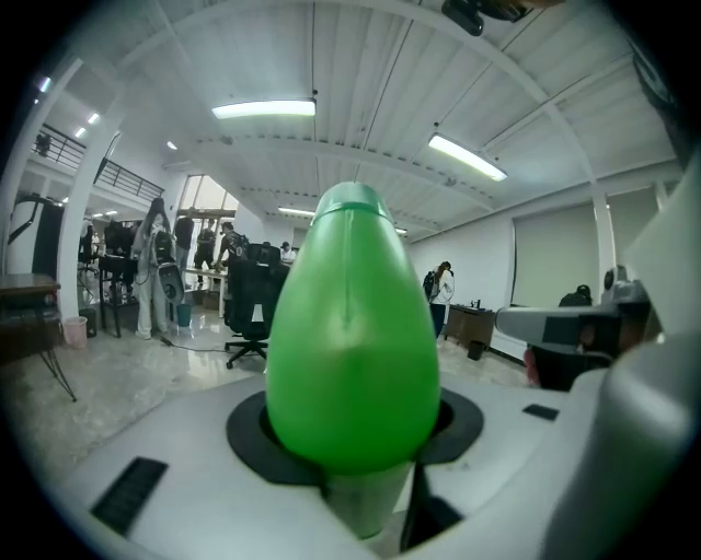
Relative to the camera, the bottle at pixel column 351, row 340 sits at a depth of 8.5 cm.
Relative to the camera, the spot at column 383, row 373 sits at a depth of 8.3 cm.
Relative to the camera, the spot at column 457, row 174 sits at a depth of 219.6 cm.
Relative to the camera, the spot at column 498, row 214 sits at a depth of 266.9 cm.
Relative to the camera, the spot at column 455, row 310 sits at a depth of 313.2 cm.
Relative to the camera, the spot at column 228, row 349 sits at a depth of 151.1 cm.
